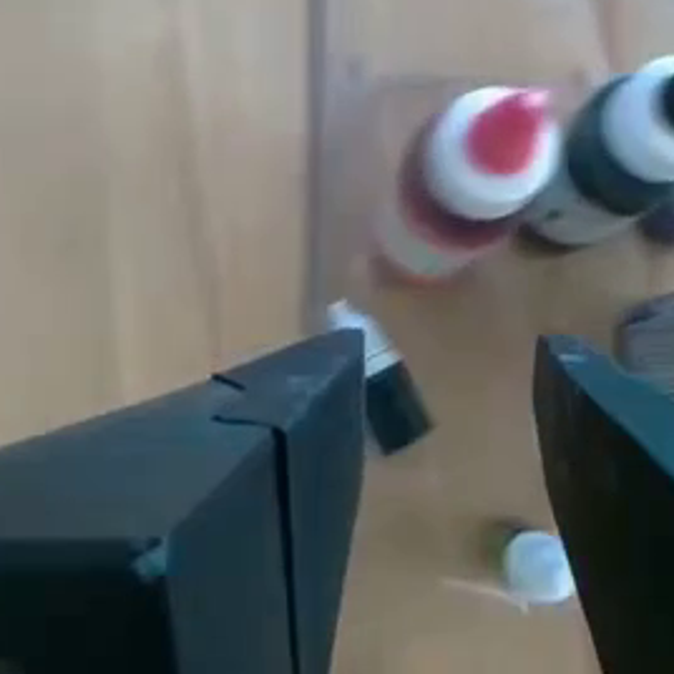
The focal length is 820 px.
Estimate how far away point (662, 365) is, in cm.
25.1
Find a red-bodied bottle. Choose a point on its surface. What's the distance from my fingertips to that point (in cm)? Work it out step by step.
Where the fingertips would meet: at (462, 365), depth ≈ 10.9 cm
Red-bodied bottle: at (481, 152), depth ≈ 18.2 cm
Ahead = object depth − fingertip depth = 18.2 − 10.9 = 7.3 cm
Right of the fingertips ≈ 1.1 cm
Down from the fingertips ≈ -3.5 cm
Total distance = √(ahead² + right² + down²) = √(7.3² + 1.1² + (-3.5)²) = 8.2 cm
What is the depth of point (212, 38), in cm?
28.0
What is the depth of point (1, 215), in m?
0.257
